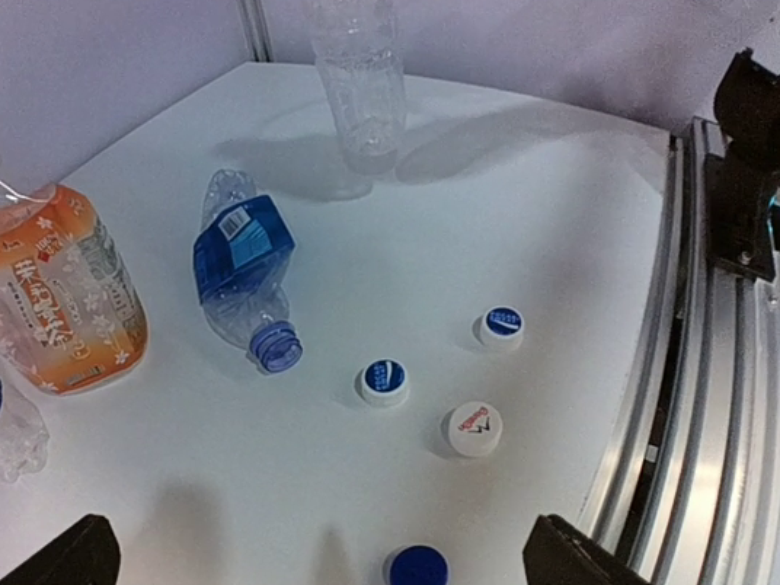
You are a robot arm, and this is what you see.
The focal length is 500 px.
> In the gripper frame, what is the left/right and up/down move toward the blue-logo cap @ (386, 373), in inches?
right by 1.6 inches; down by 3.3 inches
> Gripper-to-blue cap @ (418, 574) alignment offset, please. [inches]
right by 2.0 inches; down by 5.3 inches
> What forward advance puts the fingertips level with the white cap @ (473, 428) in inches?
5.9 inches
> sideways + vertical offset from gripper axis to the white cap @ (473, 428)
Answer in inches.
right by 3.5 inches; down by 3.7 inches
